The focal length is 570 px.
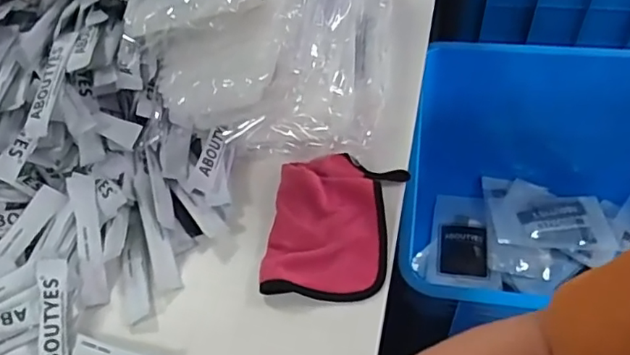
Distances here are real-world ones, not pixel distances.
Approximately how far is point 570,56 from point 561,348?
621 millimetres

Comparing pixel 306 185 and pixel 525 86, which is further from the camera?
pixel 525 86

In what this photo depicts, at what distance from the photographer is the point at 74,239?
0.523 meters

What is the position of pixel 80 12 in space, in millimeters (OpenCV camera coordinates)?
(-232, -163, 561)

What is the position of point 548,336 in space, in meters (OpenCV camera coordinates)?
(0.148, 0.101, 0.362)

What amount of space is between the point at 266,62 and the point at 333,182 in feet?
0.430

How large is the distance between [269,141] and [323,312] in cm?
18.2

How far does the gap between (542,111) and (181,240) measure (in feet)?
2.179

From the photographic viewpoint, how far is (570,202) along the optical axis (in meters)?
1.018

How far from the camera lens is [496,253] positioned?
959 mm

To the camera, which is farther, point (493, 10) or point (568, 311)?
point (493, 10)

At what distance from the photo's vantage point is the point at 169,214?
553 millimetres

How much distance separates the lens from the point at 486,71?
87.8 cm

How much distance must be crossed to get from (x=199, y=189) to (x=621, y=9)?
950 millimetres

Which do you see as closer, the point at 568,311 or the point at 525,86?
the point at 568,311

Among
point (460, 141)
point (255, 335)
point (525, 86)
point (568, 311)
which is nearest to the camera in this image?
point (568, 311)

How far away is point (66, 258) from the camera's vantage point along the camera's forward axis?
524 millimetres

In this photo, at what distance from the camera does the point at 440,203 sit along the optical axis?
1.051 m

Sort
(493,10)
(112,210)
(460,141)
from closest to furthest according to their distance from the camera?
(112,210) → (460,141) → (493,10)

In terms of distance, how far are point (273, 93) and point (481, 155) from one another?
60.2 cm

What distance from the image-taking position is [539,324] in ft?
1.228

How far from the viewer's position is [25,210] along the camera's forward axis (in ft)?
1.733

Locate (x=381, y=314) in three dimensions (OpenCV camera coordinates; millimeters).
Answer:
(58, 119, 495)
